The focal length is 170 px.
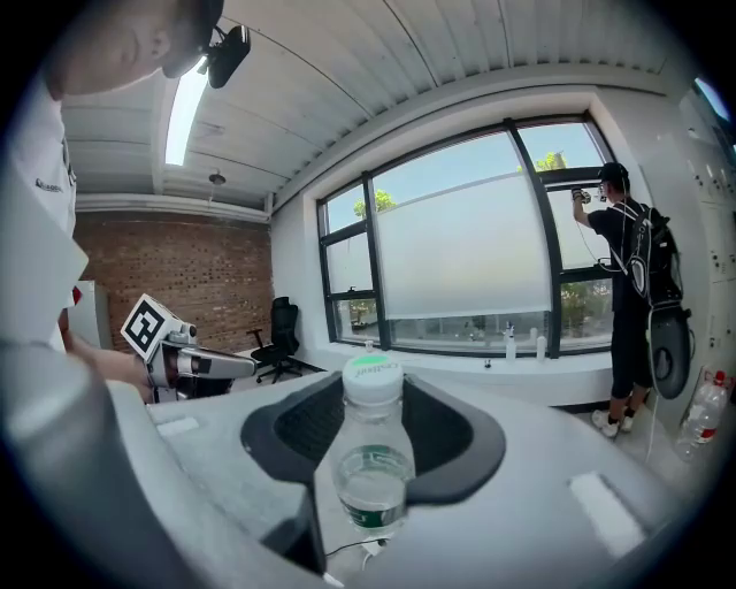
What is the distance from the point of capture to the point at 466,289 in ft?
4.562

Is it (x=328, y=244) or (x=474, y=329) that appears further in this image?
(x=328, y=244)

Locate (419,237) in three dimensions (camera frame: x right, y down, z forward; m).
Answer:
(0.423, -0.492, 1.604)

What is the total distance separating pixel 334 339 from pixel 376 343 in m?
0.724

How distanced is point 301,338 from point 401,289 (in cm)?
161.2

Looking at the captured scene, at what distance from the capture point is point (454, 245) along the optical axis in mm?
1419

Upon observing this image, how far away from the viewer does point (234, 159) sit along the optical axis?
1415 mm

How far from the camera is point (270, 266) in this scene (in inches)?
108.04

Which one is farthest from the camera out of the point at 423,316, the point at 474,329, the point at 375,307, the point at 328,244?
the point at 328,244

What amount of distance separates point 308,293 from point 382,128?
2017mm

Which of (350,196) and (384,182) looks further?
(350,196)

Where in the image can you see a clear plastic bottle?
[372,467]

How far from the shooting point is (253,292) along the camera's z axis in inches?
97.44

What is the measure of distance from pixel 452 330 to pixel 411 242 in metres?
0.924

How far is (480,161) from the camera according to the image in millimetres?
1201

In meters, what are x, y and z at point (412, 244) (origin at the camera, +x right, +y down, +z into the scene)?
(0.365, -0.436, 1.654)

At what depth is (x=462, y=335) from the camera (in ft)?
4.696

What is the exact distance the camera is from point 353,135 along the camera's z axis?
145.7cm
